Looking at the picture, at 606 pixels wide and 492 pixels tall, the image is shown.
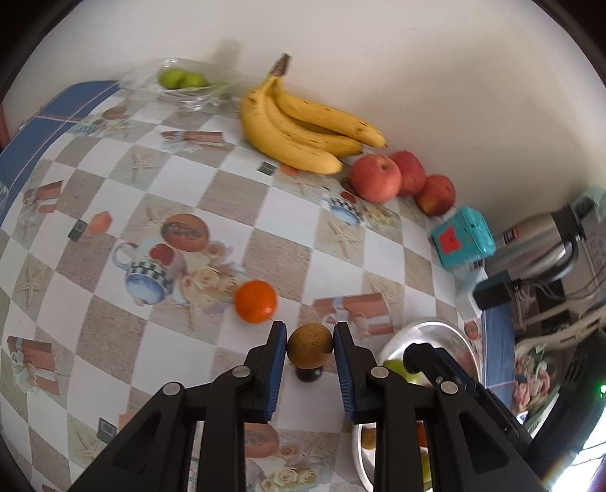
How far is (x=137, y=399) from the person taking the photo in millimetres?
130

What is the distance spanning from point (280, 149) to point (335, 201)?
0.319ft

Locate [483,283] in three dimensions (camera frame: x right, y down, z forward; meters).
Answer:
(0.284, 0.027, 0.297)

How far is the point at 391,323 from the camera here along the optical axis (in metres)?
0.252

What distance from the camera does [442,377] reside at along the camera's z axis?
12.1 cm

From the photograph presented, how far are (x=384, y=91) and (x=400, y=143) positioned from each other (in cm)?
10.6

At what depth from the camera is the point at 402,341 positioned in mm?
225

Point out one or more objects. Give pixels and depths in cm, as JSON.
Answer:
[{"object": "loose orange", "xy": [256, 302], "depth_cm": 17.8}, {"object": "brown kiwi", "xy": [310, 350], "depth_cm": 11.3}, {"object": "teal box", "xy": [462, 237], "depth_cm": 29.2}]

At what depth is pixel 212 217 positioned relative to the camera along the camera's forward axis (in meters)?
0.219

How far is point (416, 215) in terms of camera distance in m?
0.360

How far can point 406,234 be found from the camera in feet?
1.066

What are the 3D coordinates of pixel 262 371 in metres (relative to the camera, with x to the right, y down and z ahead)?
(-0.016, 0.038, 0.077)

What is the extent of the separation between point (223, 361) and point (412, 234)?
1.012ft

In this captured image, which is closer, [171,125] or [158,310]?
[158,310]

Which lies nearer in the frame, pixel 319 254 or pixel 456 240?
pixel 319 254

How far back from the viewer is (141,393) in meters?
0.134

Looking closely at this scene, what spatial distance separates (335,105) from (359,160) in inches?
5.19

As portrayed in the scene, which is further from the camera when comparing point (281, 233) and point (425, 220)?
point (425, 220)
